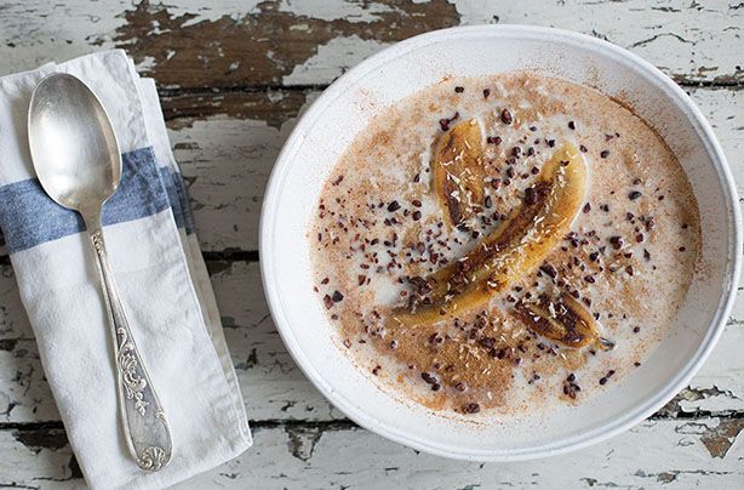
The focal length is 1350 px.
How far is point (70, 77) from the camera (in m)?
0.669
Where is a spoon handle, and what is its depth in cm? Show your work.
Pixel: (132, 376)
Endpoints: (91, 223), (156, 468)
Size in the image = sqrt((156 - 91)**2 + (468 - 223)**2) = 253 px
Real size ~ 12.7 cm
Distance = focal length * real size / size in the image = 1350 * 12.7 / 253 = 67.8 cm
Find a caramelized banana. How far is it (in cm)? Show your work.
Pixel: (504, 246)
Endpoints: (402, 324), (584, 171)
Size in the image = sqrt((584 - 402)**2 + (324 - 171)**2) = 238 px
Real size ~ 12.0 cm
Distance = focal length * real size / size in the image = 1350 * 12.0 / 238 = 68.1 cm
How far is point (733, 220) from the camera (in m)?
0.658
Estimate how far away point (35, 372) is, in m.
0.707
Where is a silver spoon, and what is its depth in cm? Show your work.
Pixel: (86, 189)
Endpoints: (57, 73), (155, 469)
Size in the image = sqrt((155 - 57)**2 + (469 - 73)**2) = 408 px
Real size ~ 20.3 cm
Distance = focal length * real size / size in the image = 1350 * 20.3 / 408 = 67.2 cm
